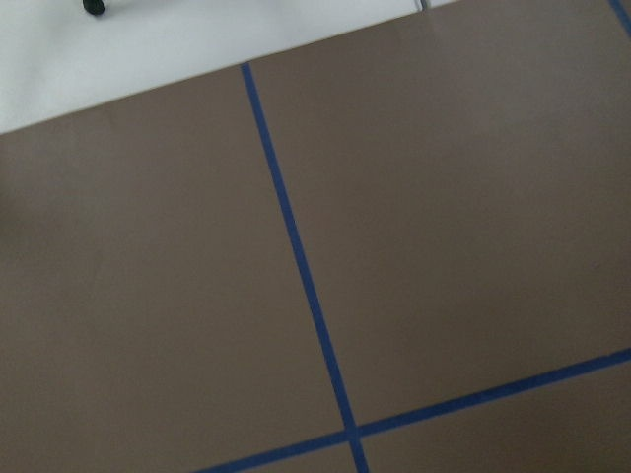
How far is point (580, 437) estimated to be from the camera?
370 mm

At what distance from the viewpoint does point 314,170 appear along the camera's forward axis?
1.411 ft

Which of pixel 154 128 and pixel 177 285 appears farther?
pixel 154 128

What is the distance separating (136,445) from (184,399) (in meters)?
0.056

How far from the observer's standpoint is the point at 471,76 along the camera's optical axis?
43.9cm

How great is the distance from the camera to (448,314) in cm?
39.7

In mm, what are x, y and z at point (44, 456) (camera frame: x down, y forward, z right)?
(189, 395, -235)

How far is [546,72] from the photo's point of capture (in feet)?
1.426

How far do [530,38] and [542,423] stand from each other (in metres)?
0.352

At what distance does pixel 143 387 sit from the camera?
40.1 centimetres

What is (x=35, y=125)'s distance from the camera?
0.459 m

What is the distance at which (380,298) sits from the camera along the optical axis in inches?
15.86

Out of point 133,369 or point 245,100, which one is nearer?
point 133,369

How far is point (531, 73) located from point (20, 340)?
0.537m

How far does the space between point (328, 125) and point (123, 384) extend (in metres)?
0.300

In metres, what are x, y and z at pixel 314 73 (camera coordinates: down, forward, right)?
(-0.163, 0.450, -0.002)

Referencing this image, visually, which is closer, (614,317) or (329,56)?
(614,317)

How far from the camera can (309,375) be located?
39.4cm

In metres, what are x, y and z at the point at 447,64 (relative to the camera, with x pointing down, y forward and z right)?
(-0.169, 0.443, 0.127)

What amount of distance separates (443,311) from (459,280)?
0.032 m

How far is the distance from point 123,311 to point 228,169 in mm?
161
